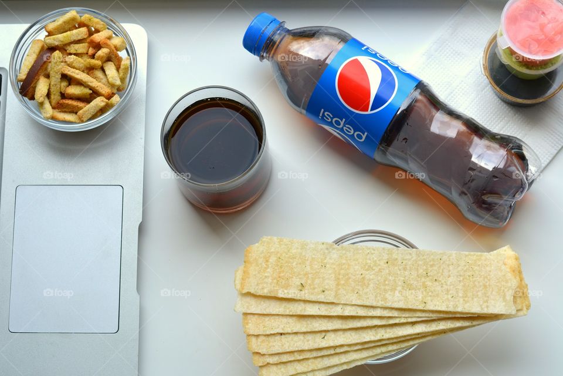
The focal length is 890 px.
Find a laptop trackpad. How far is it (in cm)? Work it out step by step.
Location: (65, 259)
Endpoints: (60, 332), (73, 186)
Size in the image = √((73 - 60)² + (332 - 186)²) = 147 px
Real size ≈ 10.3 cm
Depth = focal length · real size / size in the image = 890 · 10.3 / 147 = 62.4 cm
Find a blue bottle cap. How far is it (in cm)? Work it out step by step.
Location: (259, 32)
Endpoints: (247, 50), (270, 14)
Size in the image = √((270 - 247)² + (50 - 14)²) = 43 px
Real size ≈ 3.0 cm
Depth = focal length · real size / size in the image = 890 · 3.0 / 43 = 62.1 cm
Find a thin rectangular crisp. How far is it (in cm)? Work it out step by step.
Location: (381, 277)
Endpoints: (245, 265), (515, 286)
Size in the image = √((515 - 245)² + (286 - 265)²) = 271 px
Real size ≈ 17.9 cm
Depth = focal length · real size / size in the image = 890 · 17.9 / 271 = 58.8 cm
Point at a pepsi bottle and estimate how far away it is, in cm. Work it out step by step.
Location: (395, 116)
Endpoints: (250, 27), (519, 196)
Size in the image = √((519 - 250)² + (196 - 27)²) = 318 px
Real size ≈ 22.4 cm
Depth = focal length · real size / size in the image = 890 · 22.4 / 318 = 62.7 cm
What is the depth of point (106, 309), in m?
0.621
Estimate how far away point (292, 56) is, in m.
0.621
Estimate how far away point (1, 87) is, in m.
0.654
